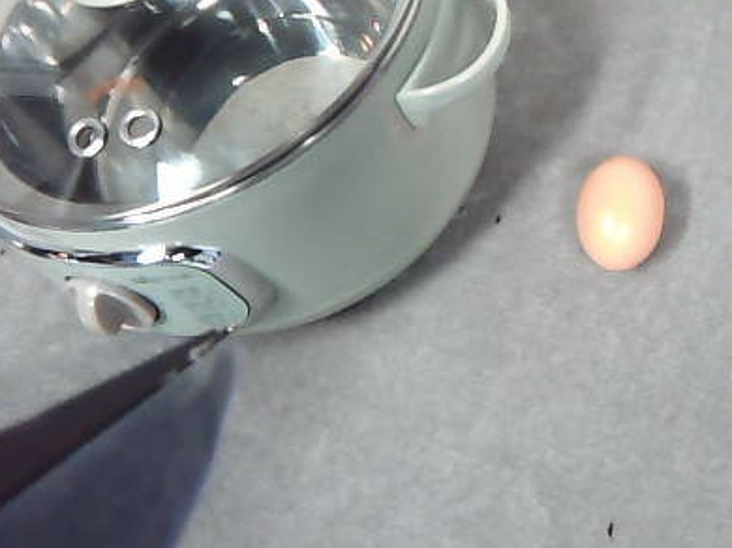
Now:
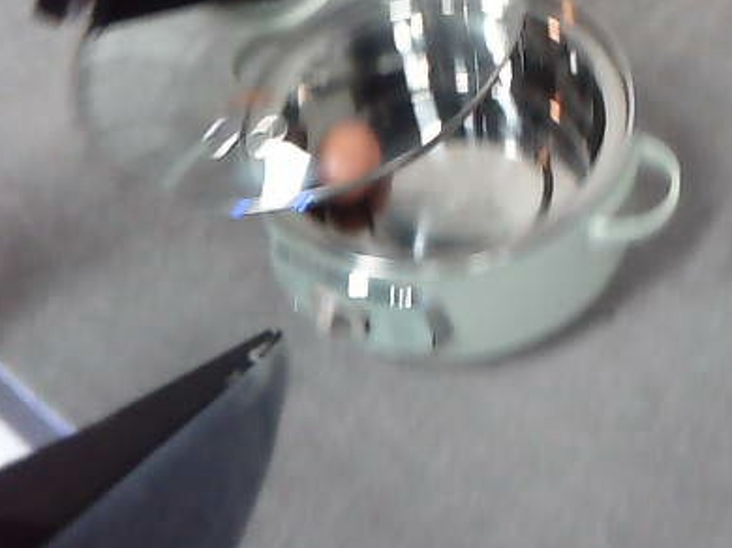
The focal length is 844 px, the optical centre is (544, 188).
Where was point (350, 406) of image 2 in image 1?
hidden
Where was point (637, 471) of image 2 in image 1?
[563, 396]
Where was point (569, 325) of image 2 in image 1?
[448, 240]
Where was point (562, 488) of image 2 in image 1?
[473, 442]
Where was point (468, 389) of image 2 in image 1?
[336, 351]
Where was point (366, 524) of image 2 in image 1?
out of view
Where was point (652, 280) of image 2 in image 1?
[539, 159]
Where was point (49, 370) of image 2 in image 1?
out of view
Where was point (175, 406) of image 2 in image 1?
on the gripper
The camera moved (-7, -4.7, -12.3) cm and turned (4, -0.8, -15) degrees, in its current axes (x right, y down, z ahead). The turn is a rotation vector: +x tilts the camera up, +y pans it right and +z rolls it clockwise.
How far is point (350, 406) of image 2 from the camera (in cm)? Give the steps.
Match in image 1: hidden, so can't triangulate
Depth by eye ≈ 53.8 cm
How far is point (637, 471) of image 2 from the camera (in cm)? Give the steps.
Match in image 1: (563, 396)
Lens distortion: small
Corrected for the turn = (563, 396) rotated by (-4, 0.8, 15) degrees = (512, 458)
Disparity in x = 512 − 637 = -125 px
Pixels from centre = 512 − 544 = -32 px
Depth = (focal length × move right − pixels from centre × move ahead) / disparity = (844 × (-7) − (-32) × (-12.3)) / (-125) = (-5908 − 393.6) / (-125) = -6301.6 / (-125) = 50.4 cm
